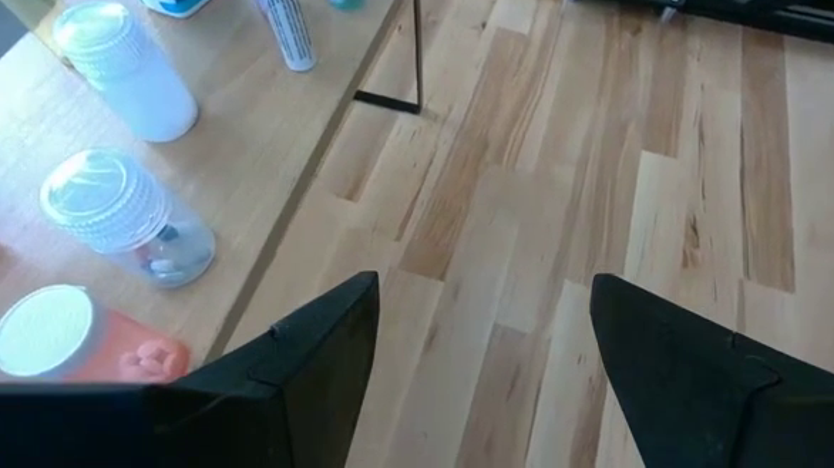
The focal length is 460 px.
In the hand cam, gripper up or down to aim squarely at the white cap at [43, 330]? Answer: down
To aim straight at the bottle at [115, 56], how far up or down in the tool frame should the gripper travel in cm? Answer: up by 5.3
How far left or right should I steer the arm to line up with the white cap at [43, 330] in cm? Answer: left by 13.0
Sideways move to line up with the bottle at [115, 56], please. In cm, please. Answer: left by 15.1
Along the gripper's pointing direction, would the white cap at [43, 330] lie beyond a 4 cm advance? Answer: no
